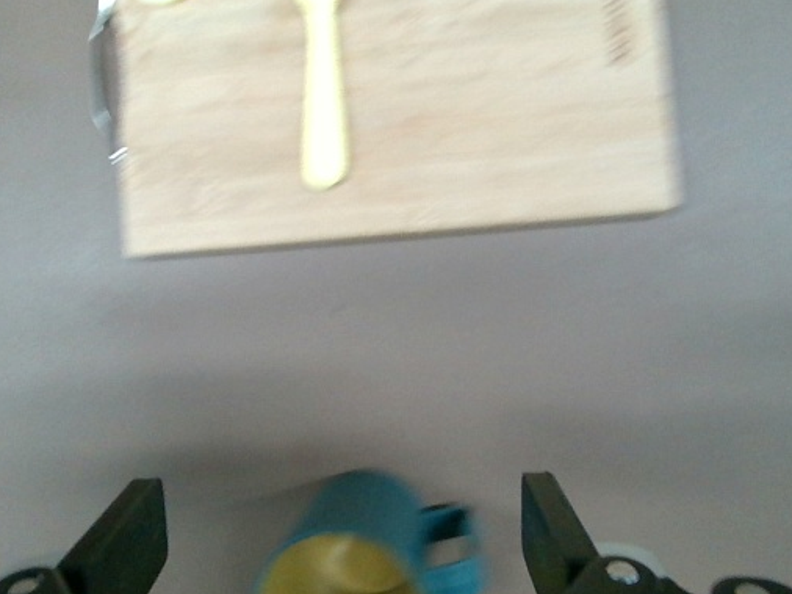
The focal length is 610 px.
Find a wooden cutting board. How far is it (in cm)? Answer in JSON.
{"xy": [506, 57], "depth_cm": 34.8}
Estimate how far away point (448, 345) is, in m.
0.365
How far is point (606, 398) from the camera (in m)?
0.353
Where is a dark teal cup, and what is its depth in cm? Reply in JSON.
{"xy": [354, 574], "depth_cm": 35.3}
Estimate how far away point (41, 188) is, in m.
0.400
